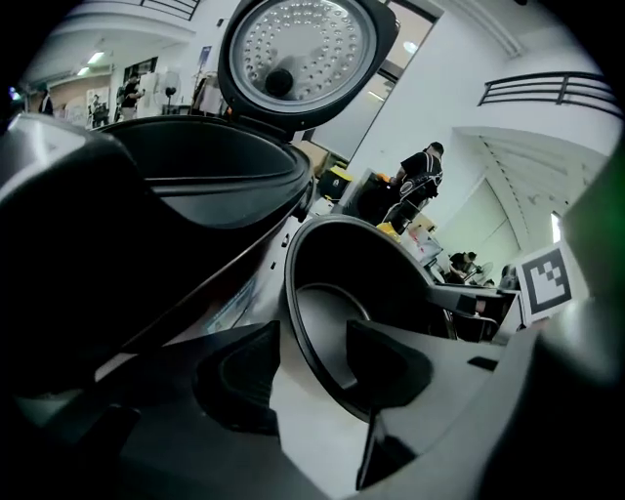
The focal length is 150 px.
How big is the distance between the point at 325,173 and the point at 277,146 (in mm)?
2596

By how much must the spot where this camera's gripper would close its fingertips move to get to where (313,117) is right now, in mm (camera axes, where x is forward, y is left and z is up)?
(65, 7, 249)

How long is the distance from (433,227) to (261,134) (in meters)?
3.602

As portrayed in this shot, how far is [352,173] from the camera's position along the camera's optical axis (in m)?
2.520

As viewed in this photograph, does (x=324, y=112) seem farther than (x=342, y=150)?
No

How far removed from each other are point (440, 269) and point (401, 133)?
2.740m

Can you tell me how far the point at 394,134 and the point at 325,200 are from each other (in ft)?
5.606

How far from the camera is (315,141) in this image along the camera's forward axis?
8.206 ft

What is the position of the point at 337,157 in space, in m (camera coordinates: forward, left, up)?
(2.621, -0.473, 1.822)

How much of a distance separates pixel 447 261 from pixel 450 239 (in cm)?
71.7

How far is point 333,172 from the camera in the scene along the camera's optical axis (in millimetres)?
2243

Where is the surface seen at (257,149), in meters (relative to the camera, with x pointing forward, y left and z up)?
(0.179, 0.080, 0.142)

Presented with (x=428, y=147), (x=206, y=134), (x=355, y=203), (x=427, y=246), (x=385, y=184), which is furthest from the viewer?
(x=427, y=246)

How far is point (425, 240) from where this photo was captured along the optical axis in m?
2.403

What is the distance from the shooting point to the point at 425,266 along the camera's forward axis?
2.578 metres

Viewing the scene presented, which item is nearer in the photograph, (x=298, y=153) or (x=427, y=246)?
(x=298, y=153)

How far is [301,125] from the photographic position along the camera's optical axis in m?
0.186

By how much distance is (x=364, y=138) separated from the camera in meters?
2.115

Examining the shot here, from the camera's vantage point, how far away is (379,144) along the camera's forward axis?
2.094 meters

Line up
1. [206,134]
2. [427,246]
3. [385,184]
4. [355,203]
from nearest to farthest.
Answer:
[206,134] → [385,184] → [355,203] → [427,246]

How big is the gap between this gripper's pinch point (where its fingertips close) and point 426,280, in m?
0.188

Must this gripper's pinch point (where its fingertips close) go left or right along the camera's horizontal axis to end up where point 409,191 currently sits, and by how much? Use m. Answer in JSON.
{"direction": "right", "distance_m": 0.932}

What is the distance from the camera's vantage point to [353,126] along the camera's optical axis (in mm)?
2176

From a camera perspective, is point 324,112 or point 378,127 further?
point 378,127

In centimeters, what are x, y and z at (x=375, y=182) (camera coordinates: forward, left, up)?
(183.4, -85.1, 92.9)

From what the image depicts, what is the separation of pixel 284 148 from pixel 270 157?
0.077ft
